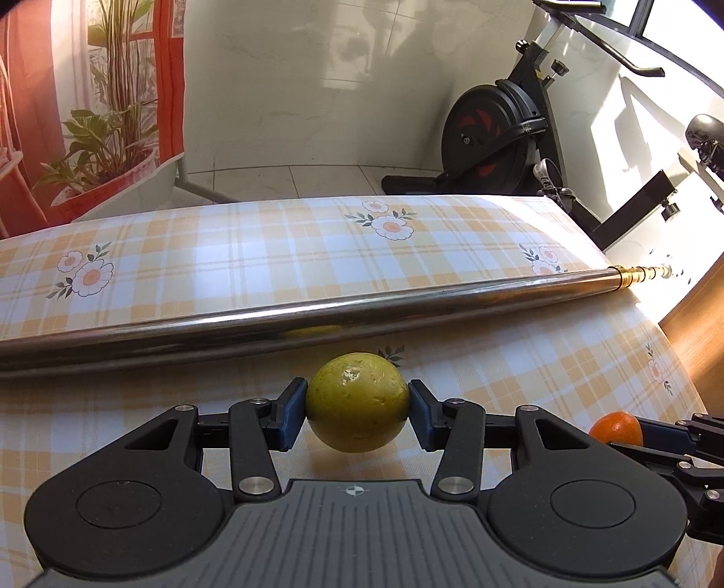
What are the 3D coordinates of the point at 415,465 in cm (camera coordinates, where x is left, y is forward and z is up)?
(-3.3, 17.2, -8.9)

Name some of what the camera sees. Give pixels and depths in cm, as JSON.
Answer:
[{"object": "table", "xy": [235, 253], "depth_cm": 24.7}, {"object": "yellow-green round fruit", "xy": [358, 403], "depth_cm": 11.8}, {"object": "exercise bike", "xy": [502, 136], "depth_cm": 87.3}, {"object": "long steel pole", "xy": [290, 324], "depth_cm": 18.7}]

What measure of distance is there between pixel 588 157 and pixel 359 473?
1.216 meters

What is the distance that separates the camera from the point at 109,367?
6.08 inches

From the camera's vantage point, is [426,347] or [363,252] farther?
[363,252]

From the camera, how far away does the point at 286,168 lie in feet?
4.001

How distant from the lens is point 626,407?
218 millimetres

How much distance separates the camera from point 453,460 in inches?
2.67

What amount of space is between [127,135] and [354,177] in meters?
0.855

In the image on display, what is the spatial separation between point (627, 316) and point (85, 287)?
53.2cm

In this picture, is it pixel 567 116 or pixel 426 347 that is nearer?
pixel 426 347

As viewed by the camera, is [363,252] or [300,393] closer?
[300,393]

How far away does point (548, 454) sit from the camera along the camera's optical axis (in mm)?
63

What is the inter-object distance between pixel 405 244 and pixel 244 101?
1014 mm

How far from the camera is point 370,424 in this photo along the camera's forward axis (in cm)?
11.8

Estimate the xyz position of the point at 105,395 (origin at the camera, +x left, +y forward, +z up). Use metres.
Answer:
(0.147, 0.154, -0.053)

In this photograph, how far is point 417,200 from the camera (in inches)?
13.84

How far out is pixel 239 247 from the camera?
0.252 meters
